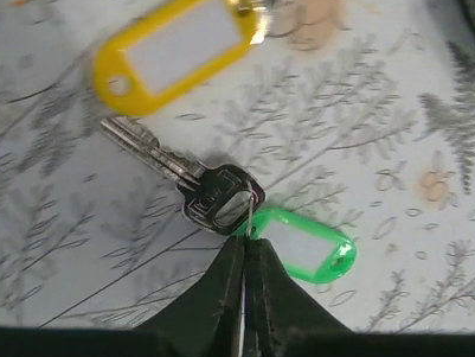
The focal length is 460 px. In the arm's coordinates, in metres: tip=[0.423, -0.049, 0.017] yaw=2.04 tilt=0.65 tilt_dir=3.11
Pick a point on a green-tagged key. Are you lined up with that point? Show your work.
Green-tagged key: at (315, 254)
Spot straight below the gripper: (236, 240)
Offset right in the picture: about 0.028 m
Offset up in the picture: about -0.007 m
Picture right, in the arm's axes = (cos(yaw), sin(yaw)) = (cos(2.04), sin(2.04)) = (-0.452, 0.892)
Picture up, in the arm's axes = (-sin(yaw), cos(yaw)) = (-0.892, -0.452)
Move = offset right * picture right + offset up * picture up = 0.028 * (-0.452, 0.892) + (-0.007) * (-0.892, -0.452) = (-0.006, 0.028) m
Target = tip + move = (0.423, -0.049) + (-0.006, 0.028) = (0.417, -0.021) m
Length of the move = sqrt((-0.006)^2 + 0.028^2) = 0.029 m
Lined up (within 0.02 m)? 0.029 >= 0.02, so no
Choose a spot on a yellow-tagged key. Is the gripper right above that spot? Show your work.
Yellow-tagged key: at (162, 56)
Spot straight below the gripper: (236, 240)
Offset right in the picture: about -0.021 m
Offset up in the picture: about 0.060 m
Picture right, in the arm's axes = (cos(yaw), sin(yaw)) = (cos(2.04), sin(2.04)) = (-0.452, 0.892)
Picture up, in the arm's axes = (-sin(yaw), cos(yaw)) = (-0.892, -0.452)
Move = offset right * picture right + offset up * picture up = -0.021 * (-0.452, 0.892) + 0.060 * (-0.892, -0.452) = (-0.044, -0.046) m
Target = tip + move = (0.423, -0.049) + (-0.044, -0.046) = (0.379, -0.095) m
Length of the move = sqrt((-0.044)^2 + (-0.046)^2) = 0.064 m
Lined up (within 0.02 m)? 0.064 >= 0.02, so no
